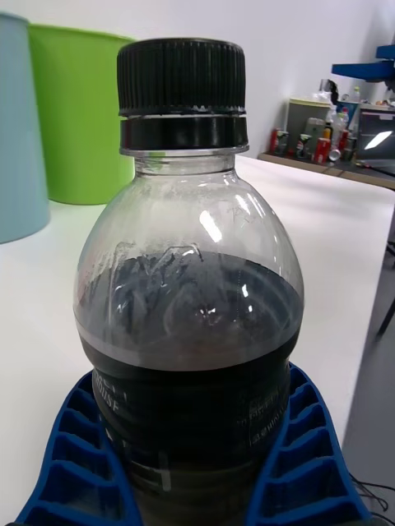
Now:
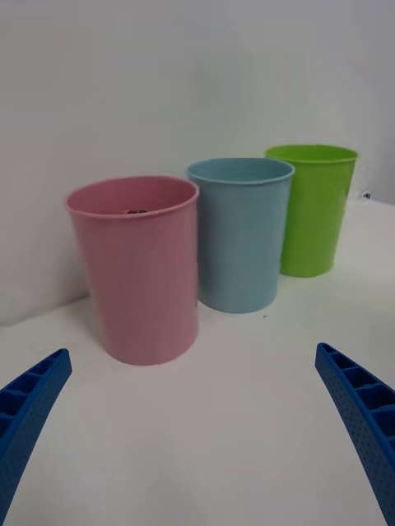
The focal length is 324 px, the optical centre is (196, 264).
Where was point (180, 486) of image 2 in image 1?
out of view
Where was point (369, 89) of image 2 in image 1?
[167, 6]
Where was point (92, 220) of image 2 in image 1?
out of view
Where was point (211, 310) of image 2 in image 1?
out of view
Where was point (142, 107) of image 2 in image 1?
out of view
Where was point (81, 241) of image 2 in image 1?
out of view
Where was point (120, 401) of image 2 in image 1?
out of view
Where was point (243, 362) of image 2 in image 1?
out of view
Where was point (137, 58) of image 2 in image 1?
out of view
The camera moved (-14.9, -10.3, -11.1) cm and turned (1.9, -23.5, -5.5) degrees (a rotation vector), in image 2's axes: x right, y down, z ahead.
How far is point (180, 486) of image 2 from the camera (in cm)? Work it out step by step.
Same point in image 1: out of view, so can't triangulate
Depth: about 30.7 cm
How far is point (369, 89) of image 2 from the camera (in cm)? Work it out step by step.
Same point in image 1: (167, 6)
Lens distortion: small
Without the rotation = (167, 6) rotated by (-1.9, 23.5, 5.5) degrees = (329, 12)
Disparity in y = 12 - 89 = -77 px
Pixels from centre = 12 - 264 = -252 px
Depth = (focal length * move down - pixels from centre * move ahead) / disparity = (324 * (-10.3) - (-252) * (-11.1)) / (-77) = (-3337.2 - 2797.2) / (-77) = -6134.4 / (-77) = 79.7 cm
